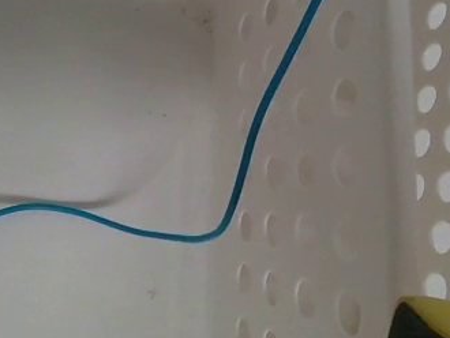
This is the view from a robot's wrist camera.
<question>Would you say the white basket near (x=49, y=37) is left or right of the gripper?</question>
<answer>Hmm, left.</answer>
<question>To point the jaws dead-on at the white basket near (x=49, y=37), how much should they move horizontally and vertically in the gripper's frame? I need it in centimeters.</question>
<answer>It's 3.5 cm to the left and 2.3 cm up.</answer>
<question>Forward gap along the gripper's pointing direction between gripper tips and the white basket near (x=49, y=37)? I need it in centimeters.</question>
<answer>Close to 9.1 cm.</answer>
